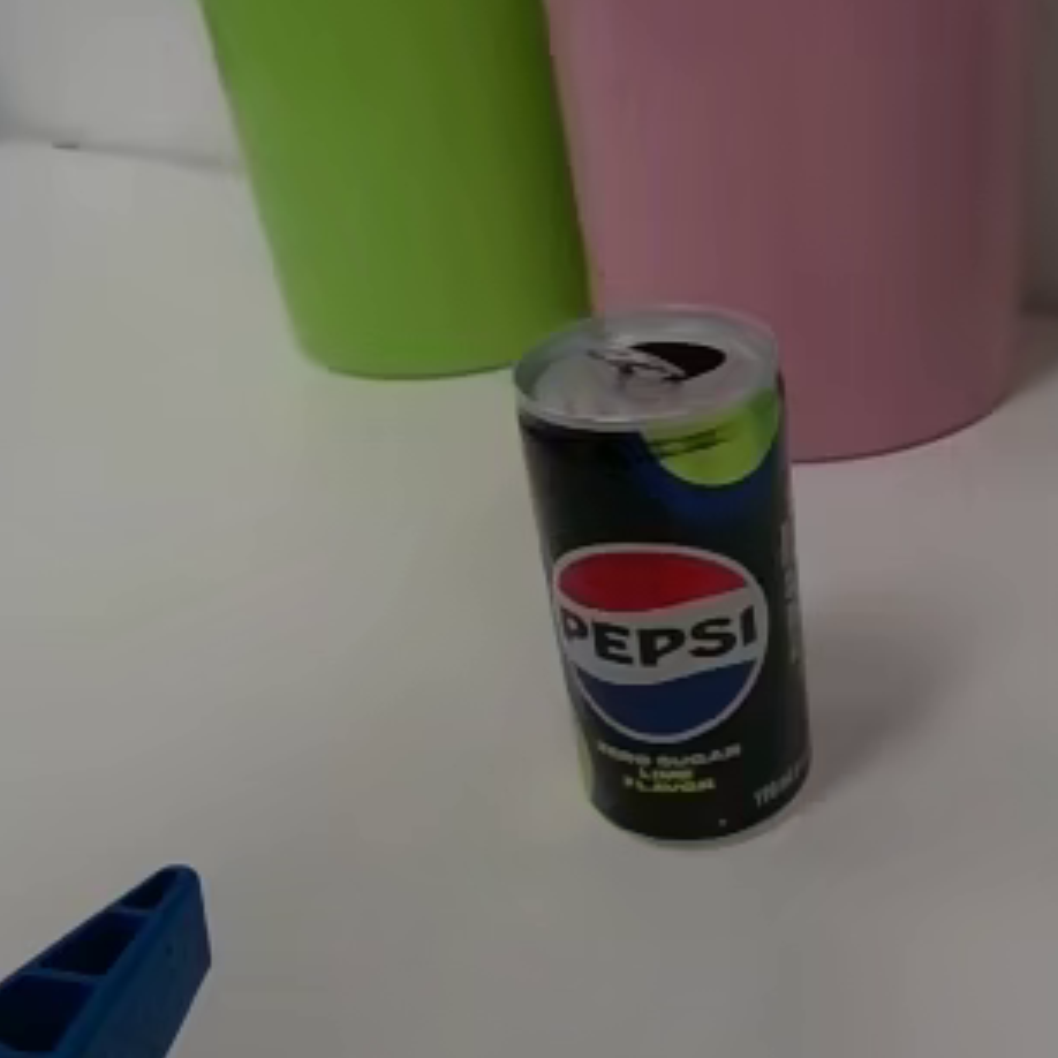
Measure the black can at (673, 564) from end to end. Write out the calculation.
Actual size ≈ 11.2 cm
Edge pixels: (638, 312), (713, 839)
Size in pixels = √((713 - 638)² + (839 - 312)²) = 532 px
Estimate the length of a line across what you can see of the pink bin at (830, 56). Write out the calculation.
Actual size ≈ 13.6 cm
Edge pixels: (560, 84), (1021, 37)
Size in pixels = √((1021 - 560)² + (84 - 37)²) = 463 px
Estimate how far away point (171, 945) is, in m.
0.134
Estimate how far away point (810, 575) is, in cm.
37.7
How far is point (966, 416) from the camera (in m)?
0.440
